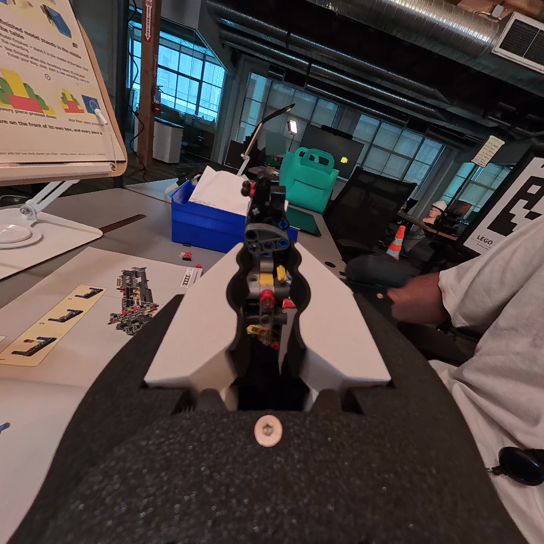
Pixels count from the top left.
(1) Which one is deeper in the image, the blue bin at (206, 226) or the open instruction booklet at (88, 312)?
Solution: the blue bin
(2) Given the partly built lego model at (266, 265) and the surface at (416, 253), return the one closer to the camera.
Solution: the partly built lego model at (266, 265)
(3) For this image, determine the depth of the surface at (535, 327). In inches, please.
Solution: 11.4 in
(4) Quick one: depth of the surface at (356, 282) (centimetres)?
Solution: 27.9 cm
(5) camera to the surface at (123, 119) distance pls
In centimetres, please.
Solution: 63.3 cm
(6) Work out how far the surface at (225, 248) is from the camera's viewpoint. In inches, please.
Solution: 21.1 in
